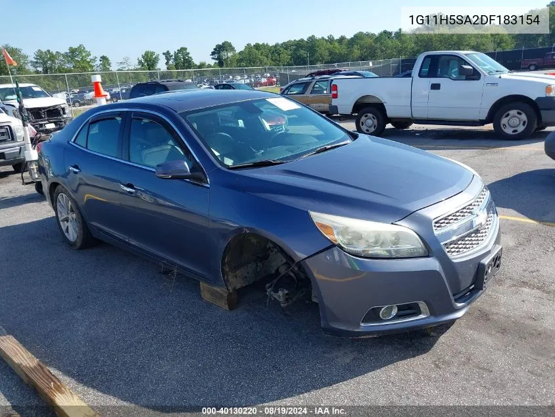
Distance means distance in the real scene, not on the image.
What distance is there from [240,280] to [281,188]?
87 cm

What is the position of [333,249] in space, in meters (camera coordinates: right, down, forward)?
(0.34, 0.24, 2.85)

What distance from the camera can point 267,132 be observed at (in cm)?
411

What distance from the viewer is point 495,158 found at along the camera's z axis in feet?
27.4

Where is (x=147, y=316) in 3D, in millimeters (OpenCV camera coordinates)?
(-1059, 879, 3886)

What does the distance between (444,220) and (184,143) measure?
80.2 inches

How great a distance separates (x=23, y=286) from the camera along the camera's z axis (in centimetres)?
465

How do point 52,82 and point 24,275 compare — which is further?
point 52,82

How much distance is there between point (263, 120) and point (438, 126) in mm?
10029

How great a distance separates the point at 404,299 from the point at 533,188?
453cm

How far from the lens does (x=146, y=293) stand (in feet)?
14.1

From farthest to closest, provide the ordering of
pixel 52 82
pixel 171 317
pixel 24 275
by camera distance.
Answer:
pixel 52 82 > pixel 24 275 > pixel 171 317

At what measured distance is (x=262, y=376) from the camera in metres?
3.02

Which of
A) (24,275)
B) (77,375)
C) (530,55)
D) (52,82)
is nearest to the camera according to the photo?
(77,375)

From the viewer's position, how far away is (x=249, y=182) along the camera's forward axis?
3.34m

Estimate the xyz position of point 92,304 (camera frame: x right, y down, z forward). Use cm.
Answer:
(-161, 84, 416)

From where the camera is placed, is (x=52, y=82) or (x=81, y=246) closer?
(x=81, y=246)

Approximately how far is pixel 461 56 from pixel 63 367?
995cm

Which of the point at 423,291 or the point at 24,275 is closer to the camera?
the point at 423,291

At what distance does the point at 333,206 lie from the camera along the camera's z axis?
117 inches

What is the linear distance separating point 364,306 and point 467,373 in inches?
29.2

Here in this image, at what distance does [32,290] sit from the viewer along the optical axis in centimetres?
453

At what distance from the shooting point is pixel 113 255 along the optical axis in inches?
206
